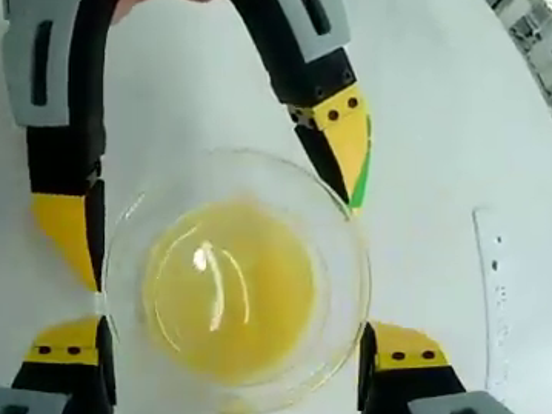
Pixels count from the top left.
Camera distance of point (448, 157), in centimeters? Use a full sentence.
The camera is separated from point (448, 157) by 29.2 centimeters.
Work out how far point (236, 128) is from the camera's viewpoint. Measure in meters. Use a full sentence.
The camera is separated from point (236, 128) by 0.199 meters.
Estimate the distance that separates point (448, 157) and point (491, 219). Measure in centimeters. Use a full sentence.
A string stretched from point (448, 157) to point (491, 219) would measure 8.6 centimeters.
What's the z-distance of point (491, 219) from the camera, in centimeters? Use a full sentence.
Point (491, 219) sits 29.5 centimeters from the camera.
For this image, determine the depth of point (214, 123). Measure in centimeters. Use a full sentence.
Seen from the camera, point (214, 123) lies at a depth of 19.3 centimeters.
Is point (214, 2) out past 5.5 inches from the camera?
Yes.
